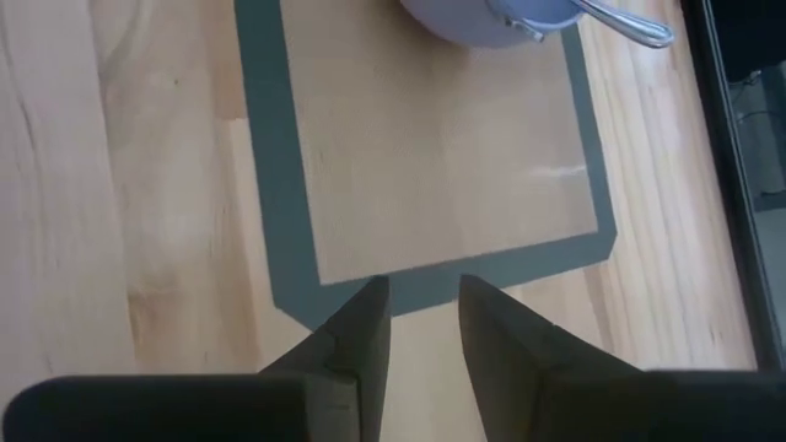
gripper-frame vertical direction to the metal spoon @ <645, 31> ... up
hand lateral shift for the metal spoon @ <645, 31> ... right by 5.1 in
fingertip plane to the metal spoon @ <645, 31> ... 5.7 in
